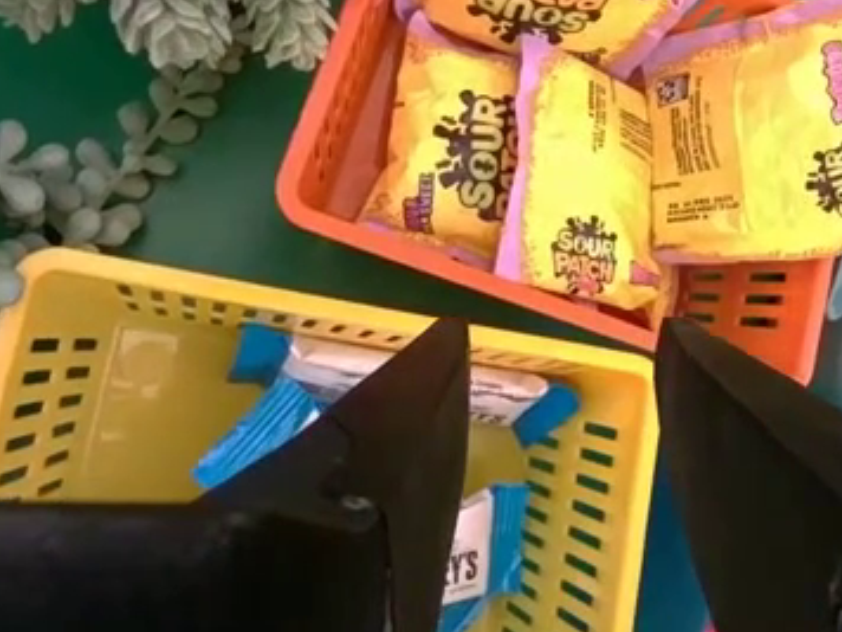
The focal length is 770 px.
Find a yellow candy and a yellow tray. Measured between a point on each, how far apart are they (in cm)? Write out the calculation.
Yellow candy: pixel (441, 192), depth ≈ 22.1 cm
Yellow tray: pixel (109, 401), depth ≈ 20.6 cm
Gap across the image ≈ 10.6 cm
Depth gap = 22.1 - 20.6 = 1.5 cm
Total distance = √(gap across the image² + depth gap²) = √(10.6² + 1.5²) = 10.7 cm
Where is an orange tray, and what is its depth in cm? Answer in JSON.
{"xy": [755, 299], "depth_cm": 23.3}
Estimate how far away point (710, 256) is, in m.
0.23
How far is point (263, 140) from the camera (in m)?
0.23
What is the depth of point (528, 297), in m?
0.19
